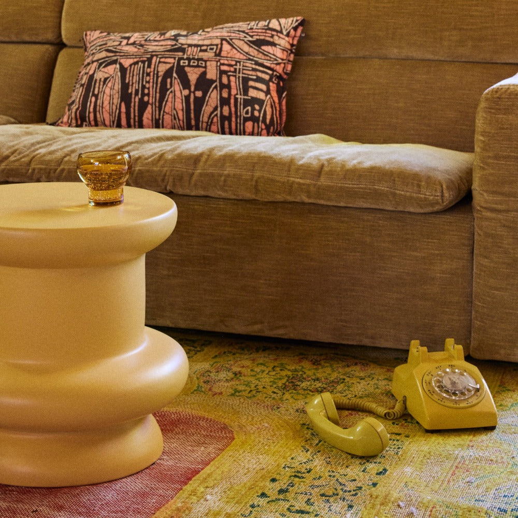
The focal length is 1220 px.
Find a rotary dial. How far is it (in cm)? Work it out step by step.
Position in the image: (452, 386)
Edges: (422, 377), (483, 395)
Span in pixels = sqrt((483 - 422)^2 + (395 - 377)^2) = 64 px
Actual span ≈ 12.4 cm
Distance from the camera = focal length * actual span / span in pixels = 1220 * 12.4 / 64 = 236.4 cm
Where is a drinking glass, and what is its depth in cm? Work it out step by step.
Position in the image: (104, 175)
Edges: (102, 150), (107, 205)
Span in pixels = sqrt((107 - 102)^2 + (205 - 150)^2) = 55 px
Actual span ≈ 9.9 cm
Distance from the camera = focal length * actual span / span in pixels = 1220 * 9.9 / 55 = 219.6 cm
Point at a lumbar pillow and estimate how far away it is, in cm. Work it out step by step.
Position in the image: (186, 79)
Edges: (72, 91), (290, 69)
Span in pixels = sqrt((290 - 72)^2 + (91 - 69)^2) = 219 px
Actual span ≈ 60.7 cm
Distance from the camera = focal length * actual span / span in pixels = 1220 * 60.7 / 219 = 338.1 cm
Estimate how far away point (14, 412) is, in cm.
211.5
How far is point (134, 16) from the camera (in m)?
3.65
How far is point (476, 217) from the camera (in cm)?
261.3
